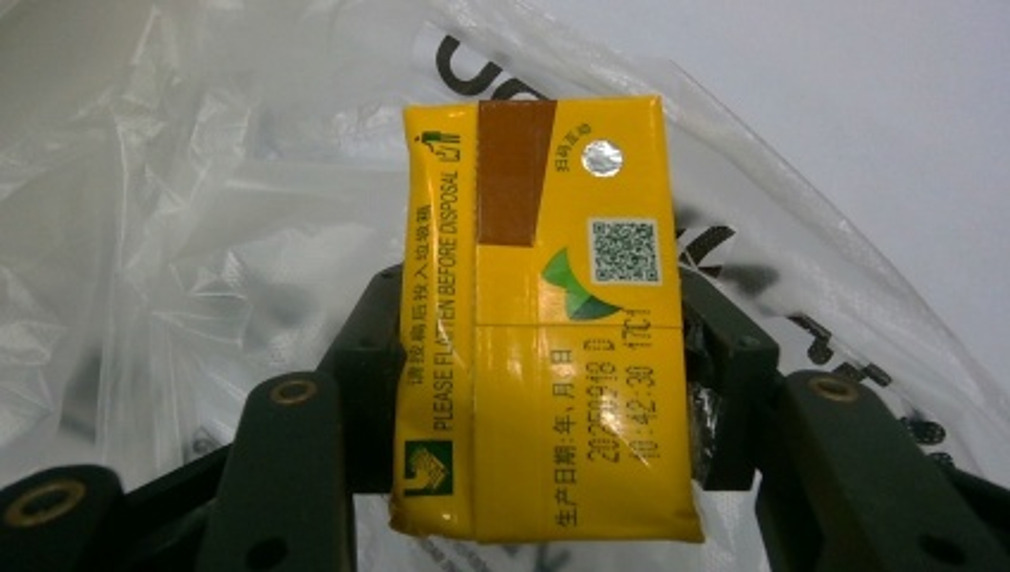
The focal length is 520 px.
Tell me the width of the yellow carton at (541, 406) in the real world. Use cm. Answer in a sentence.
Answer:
I'd estimate 4.2 cm.
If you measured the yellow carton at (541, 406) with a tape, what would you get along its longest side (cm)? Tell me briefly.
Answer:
Maybe 6.6 cm.
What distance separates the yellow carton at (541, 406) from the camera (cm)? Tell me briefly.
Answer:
Somewhere near 7.4 cm.
